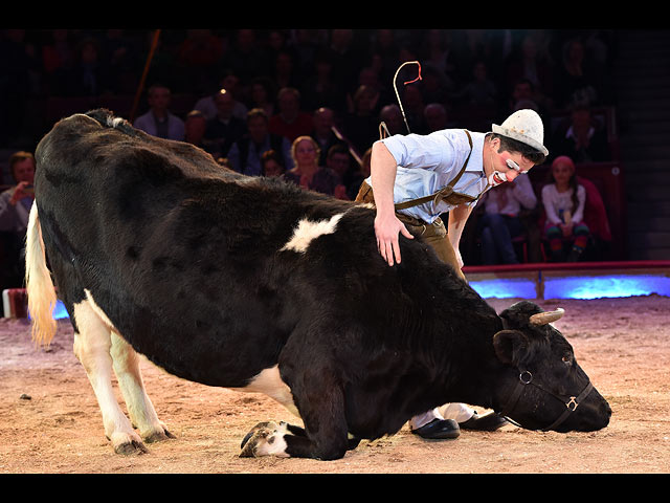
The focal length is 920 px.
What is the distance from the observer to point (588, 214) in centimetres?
1029

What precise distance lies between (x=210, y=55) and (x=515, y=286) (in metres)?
6.14

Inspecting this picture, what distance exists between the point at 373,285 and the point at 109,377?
1680 millimetres

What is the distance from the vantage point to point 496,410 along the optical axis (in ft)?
14.1

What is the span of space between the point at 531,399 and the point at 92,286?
2285mm

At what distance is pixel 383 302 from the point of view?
13.4 ft

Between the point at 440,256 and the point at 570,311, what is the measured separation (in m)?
3.89

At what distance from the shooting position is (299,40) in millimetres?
13625

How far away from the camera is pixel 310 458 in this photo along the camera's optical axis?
160 inches

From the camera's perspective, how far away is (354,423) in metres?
4.08

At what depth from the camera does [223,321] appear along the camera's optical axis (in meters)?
4.23

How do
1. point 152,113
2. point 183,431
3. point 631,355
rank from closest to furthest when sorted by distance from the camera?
point 183,431 → point 631,355 → point 152,113

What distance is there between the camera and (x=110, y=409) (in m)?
4.76

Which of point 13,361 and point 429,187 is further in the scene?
point 13,361

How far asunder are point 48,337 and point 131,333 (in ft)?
3.99

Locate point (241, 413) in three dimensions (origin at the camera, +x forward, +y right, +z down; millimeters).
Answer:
(5430, -555, 958)

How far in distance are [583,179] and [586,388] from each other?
6573 mm

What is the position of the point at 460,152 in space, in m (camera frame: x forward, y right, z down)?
(4.47, 0.61, -0.48)

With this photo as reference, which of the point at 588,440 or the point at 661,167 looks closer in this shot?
the point at 588,440

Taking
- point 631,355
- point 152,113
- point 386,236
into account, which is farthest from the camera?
point 152,113

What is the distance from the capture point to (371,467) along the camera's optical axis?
156 inches

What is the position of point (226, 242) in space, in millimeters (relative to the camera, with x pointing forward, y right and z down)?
(4332, -512, -42)

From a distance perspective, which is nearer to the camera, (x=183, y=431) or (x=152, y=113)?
(x=183, y=431)
